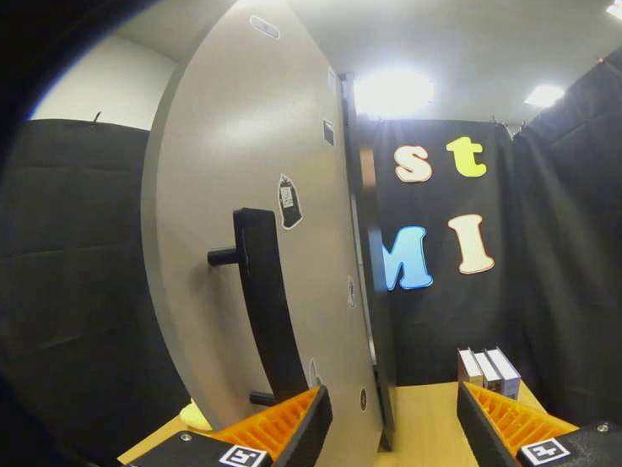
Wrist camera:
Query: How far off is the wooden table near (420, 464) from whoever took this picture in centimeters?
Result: The distance between the lens and the wooden table near (420, 464) is 33.4 centimeters.
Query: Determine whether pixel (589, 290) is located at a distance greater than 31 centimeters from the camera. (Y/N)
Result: Y
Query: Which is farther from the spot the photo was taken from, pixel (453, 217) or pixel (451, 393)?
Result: Seen from the camera, of pixel (453, 217) and pixel (451, 393) the further one is pixel (453, 217).
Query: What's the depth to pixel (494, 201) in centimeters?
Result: Pixel (494, 201) appears at a camera distance of 96.8 centimeters.
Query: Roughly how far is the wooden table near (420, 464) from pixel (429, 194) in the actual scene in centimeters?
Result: The Euclidean distance from the wooden table near (420, 464) to pixel (429, 194) measures 107.0 centimeters.
